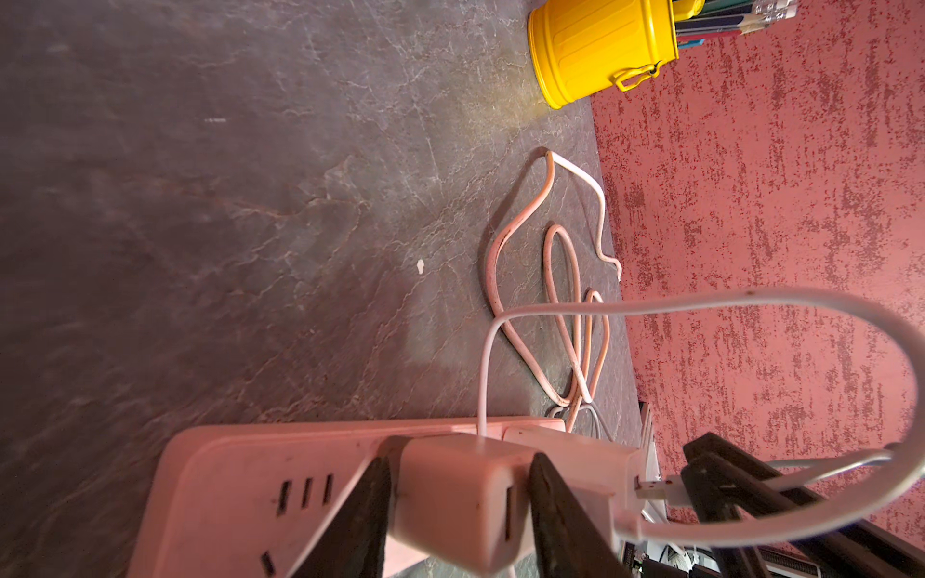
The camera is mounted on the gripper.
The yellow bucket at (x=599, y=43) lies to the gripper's right.
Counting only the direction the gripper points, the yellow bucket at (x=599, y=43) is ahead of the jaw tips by 28.8 centimeters.
